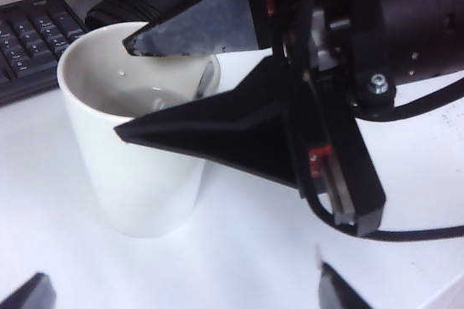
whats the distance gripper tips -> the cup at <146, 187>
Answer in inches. 5
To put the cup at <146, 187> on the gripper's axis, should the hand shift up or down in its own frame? down
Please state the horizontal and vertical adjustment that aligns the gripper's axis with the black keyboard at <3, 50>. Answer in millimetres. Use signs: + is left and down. 181, 25
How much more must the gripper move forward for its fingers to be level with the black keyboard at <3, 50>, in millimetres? 259
